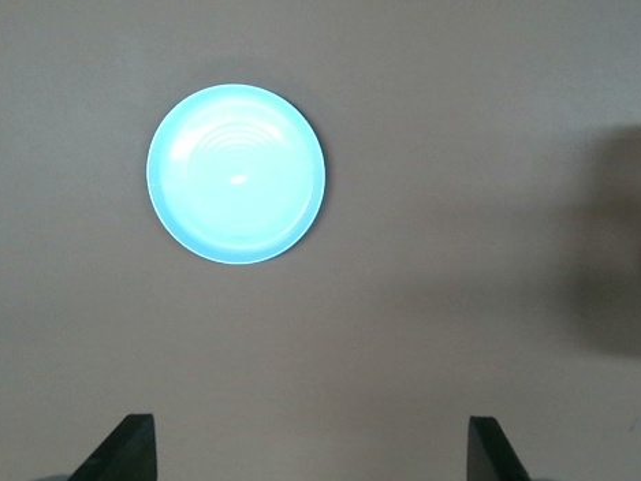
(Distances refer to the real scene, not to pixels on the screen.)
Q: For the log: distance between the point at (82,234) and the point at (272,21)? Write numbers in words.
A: Twelve inches
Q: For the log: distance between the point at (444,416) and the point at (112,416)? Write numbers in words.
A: Fifteen inches
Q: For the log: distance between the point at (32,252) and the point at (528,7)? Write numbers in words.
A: Twenty-three inches
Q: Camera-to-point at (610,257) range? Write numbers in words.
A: Twenty-two inches
